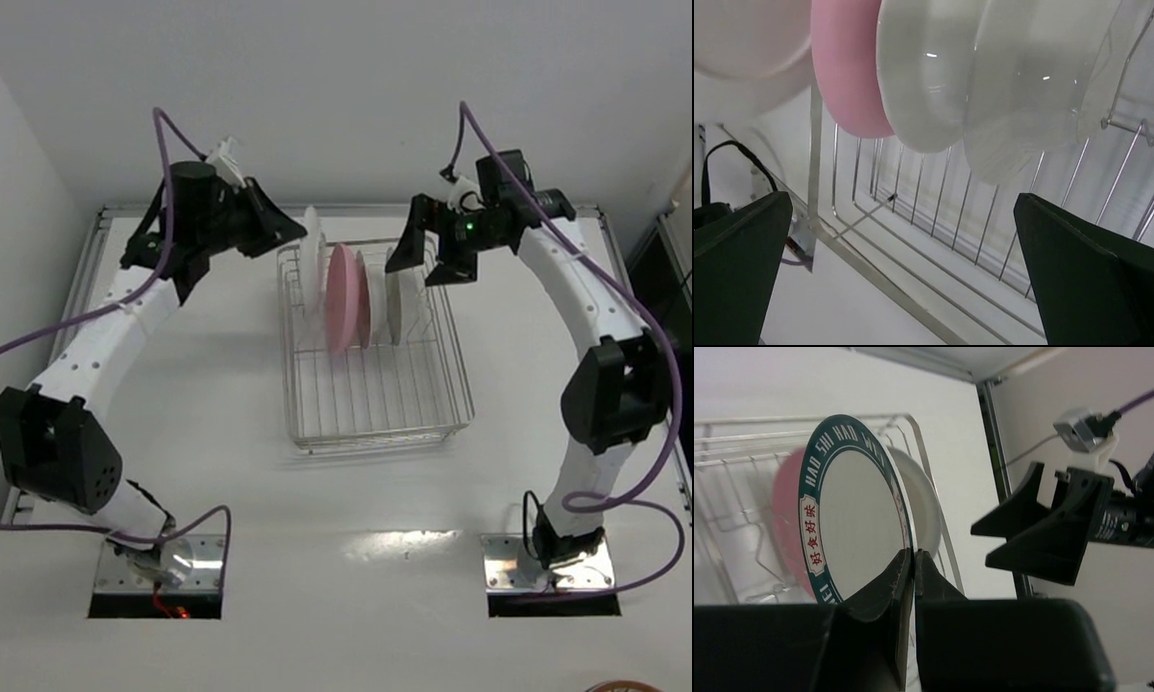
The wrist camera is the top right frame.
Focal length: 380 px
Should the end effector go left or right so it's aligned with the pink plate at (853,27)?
Left, no doubt.
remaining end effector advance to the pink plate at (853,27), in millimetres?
About 92 mm.
